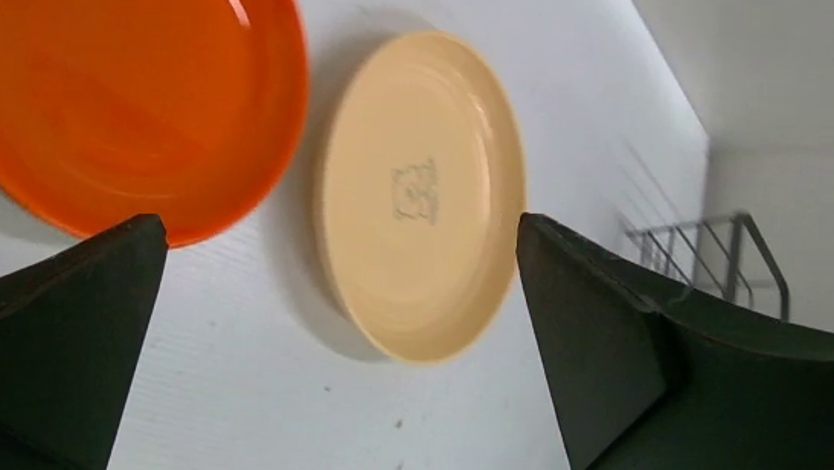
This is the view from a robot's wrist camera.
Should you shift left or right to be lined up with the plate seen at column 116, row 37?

left

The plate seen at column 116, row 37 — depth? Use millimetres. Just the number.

236

